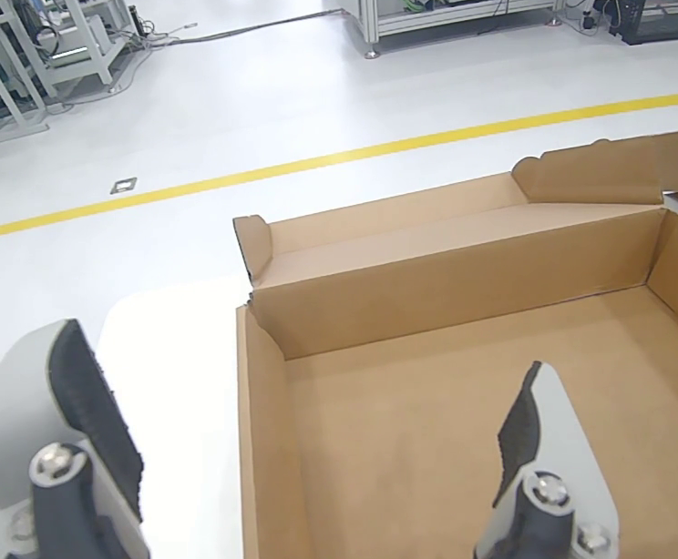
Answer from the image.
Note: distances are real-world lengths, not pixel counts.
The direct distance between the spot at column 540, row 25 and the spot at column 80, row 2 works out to 10.7 feet.
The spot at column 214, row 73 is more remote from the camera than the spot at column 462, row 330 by 9.5 feet.
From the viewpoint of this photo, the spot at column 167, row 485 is 0.9 feet away.
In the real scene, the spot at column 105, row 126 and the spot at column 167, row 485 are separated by 10.4 feet, point to point.
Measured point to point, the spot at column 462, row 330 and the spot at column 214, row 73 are 11.2 feet apart.
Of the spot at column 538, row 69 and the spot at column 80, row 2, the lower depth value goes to the spot at column 538, row 69.
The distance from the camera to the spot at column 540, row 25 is 10.0 feet.
